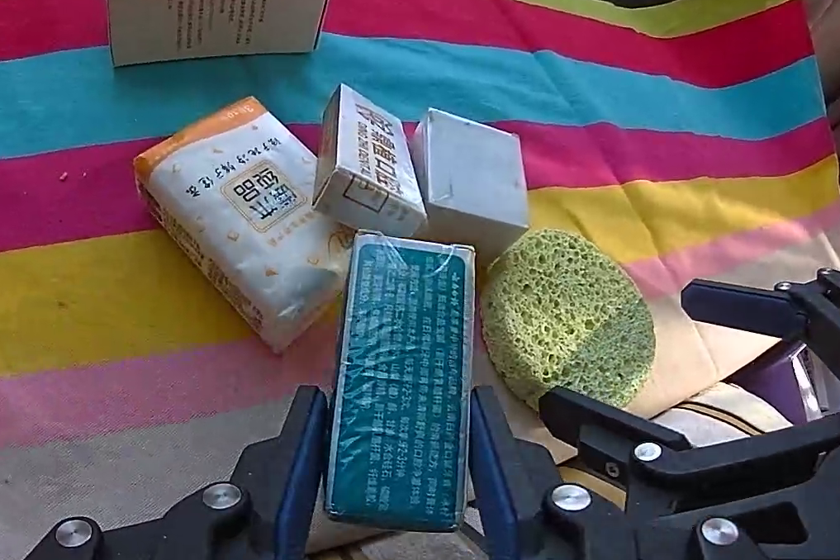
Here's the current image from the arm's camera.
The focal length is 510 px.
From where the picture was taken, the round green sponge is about 18.5 centimetres away.
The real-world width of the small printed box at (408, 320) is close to 3.0 centimetres.
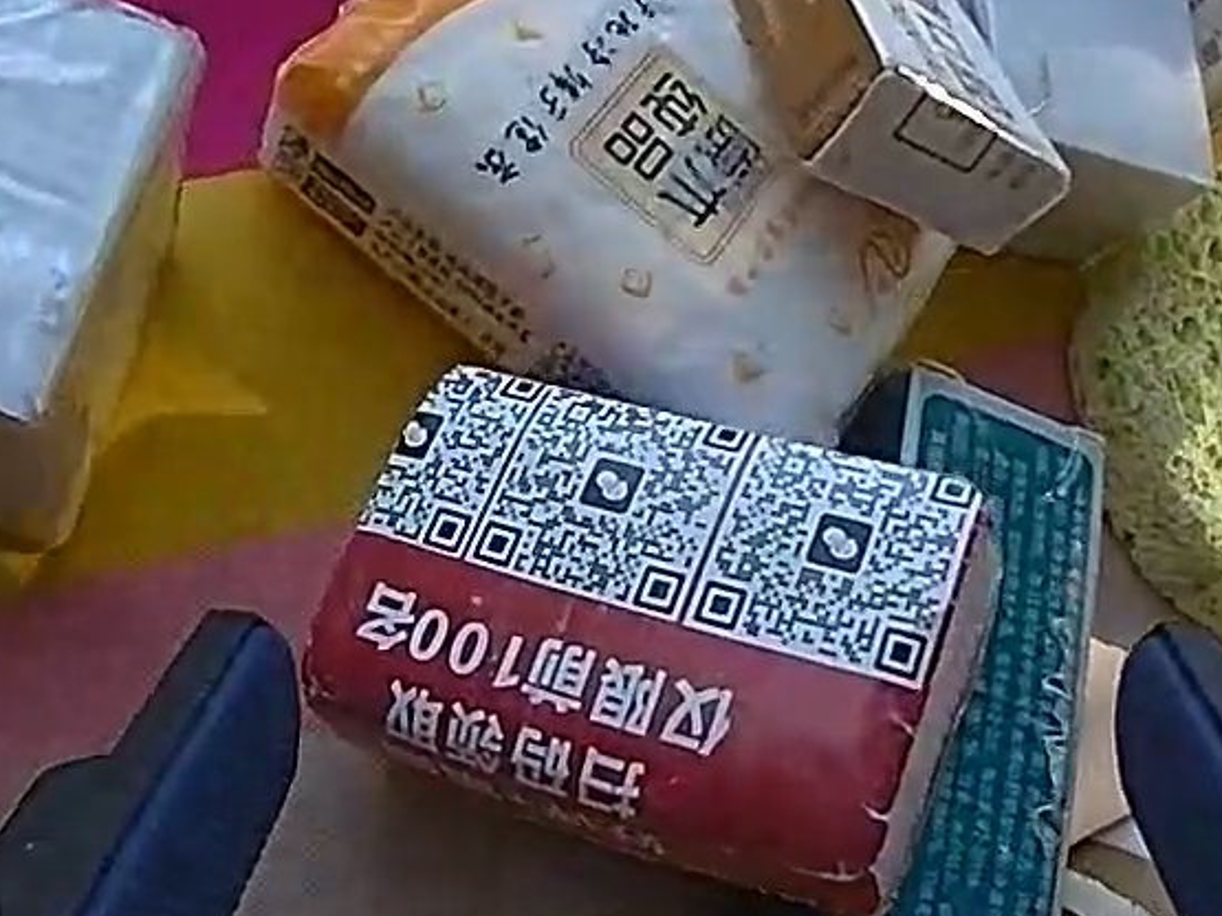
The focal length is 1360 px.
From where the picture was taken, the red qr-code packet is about 11.3 centimetres away.
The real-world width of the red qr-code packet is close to 3.9 centimetres.
